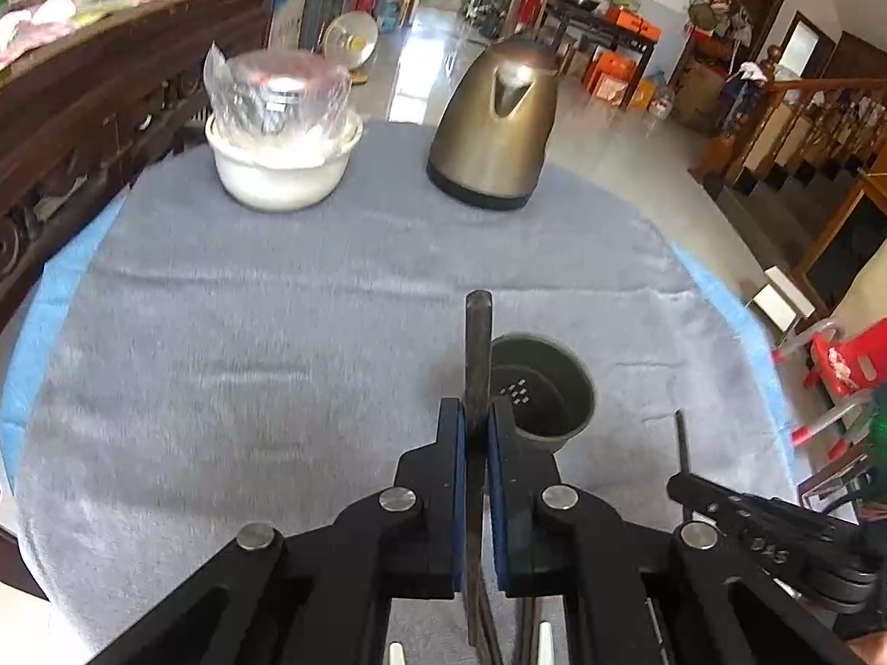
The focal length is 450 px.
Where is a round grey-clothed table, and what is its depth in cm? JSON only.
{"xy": [248, 349], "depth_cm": 34.5}
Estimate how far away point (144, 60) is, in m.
0.37
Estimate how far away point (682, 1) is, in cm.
362.1
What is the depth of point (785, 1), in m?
3.30
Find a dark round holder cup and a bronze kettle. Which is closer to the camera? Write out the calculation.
Dark round holder cup: at (546, 397), depth ~ 31.0 cm
Bronze kettle: at (495, 121), depth ~ 56.1 cm
Compare the depths: 31.0 < 56.1
Closer: dark round holder cup
